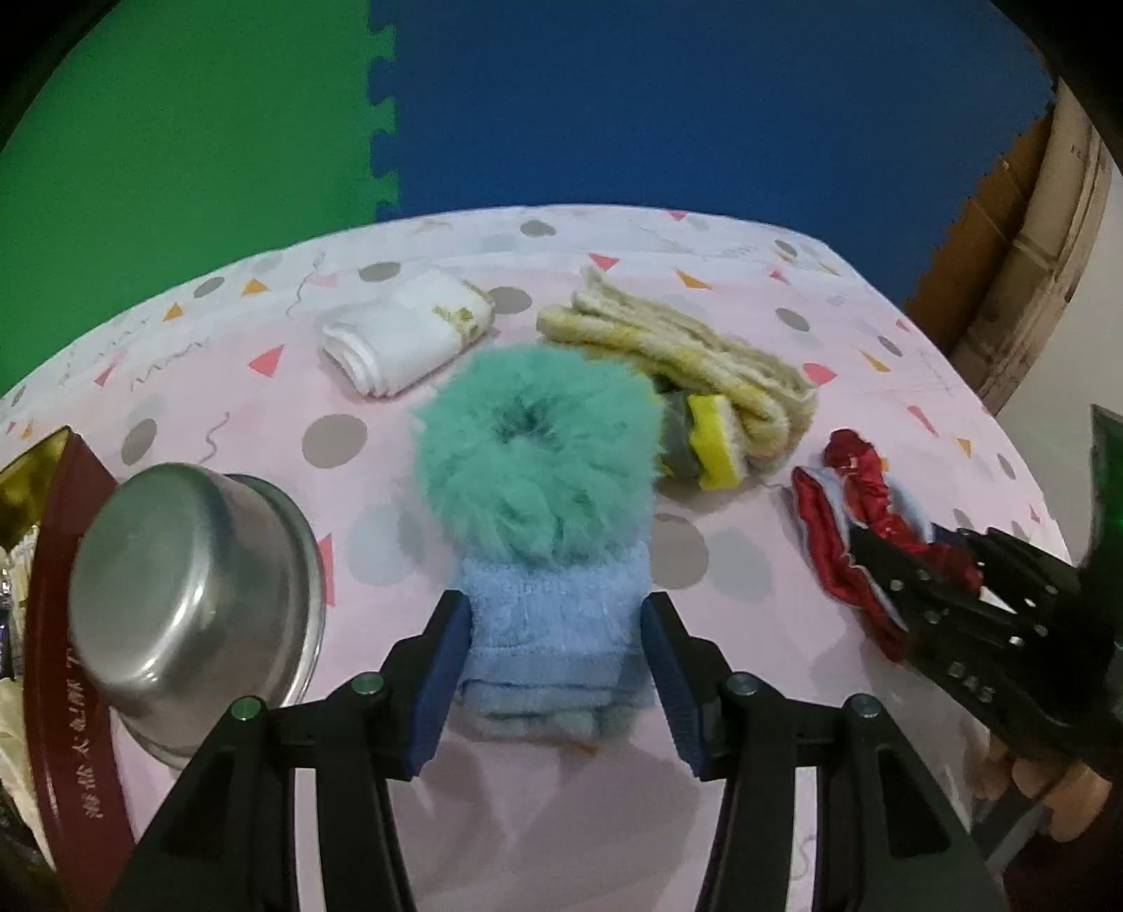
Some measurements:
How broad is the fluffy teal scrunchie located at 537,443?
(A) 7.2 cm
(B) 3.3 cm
A

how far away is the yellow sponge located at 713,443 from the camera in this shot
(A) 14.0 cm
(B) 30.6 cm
A

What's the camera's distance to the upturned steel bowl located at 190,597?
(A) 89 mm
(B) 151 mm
A

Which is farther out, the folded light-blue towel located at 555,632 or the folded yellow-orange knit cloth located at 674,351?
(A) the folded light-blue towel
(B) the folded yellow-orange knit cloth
B

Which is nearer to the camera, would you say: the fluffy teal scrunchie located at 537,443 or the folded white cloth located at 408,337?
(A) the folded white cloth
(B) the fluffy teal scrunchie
B

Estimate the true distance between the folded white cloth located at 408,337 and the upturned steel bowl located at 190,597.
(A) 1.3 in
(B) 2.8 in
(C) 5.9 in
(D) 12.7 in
C

